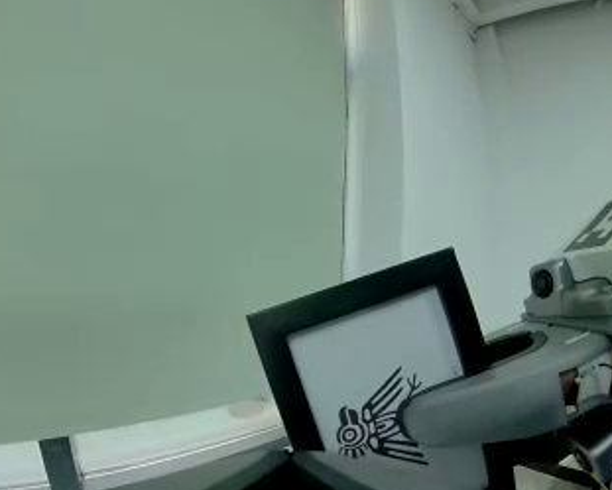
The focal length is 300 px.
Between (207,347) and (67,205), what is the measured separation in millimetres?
494

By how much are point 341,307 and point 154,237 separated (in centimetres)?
67.7

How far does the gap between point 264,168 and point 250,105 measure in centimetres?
20.3

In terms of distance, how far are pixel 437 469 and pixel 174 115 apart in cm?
87.8

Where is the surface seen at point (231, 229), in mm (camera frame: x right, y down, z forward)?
(-209, -48, 828)

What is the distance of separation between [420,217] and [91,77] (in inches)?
42.85

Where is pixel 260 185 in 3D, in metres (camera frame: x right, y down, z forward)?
(-0.135, -0.181, 0.904)

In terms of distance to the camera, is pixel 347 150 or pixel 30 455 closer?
pixel 30 455

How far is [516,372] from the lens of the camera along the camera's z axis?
10.0 cm

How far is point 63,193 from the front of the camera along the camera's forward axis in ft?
1.815

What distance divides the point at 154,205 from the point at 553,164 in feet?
6.881

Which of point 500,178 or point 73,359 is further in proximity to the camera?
point 500,178

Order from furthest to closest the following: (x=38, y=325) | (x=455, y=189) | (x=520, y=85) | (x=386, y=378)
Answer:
(x=520, y=85)
(x=455, y=189)
(x=38, y=325)
(x=386, y=378)

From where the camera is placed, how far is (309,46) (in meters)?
1.088

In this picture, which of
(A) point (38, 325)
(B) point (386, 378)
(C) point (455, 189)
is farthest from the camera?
(C) point (455, 189)

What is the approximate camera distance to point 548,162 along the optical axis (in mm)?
1569

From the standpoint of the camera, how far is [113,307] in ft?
1.972

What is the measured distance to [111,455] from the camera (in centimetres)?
68.6

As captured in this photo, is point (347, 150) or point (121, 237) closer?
point (121, 237)

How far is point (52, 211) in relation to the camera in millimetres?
534

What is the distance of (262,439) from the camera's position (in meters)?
0.943

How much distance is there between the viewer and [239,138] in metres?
0.865

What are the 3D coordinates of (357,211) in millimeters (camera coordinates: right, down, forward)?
(193, -129, 1136)
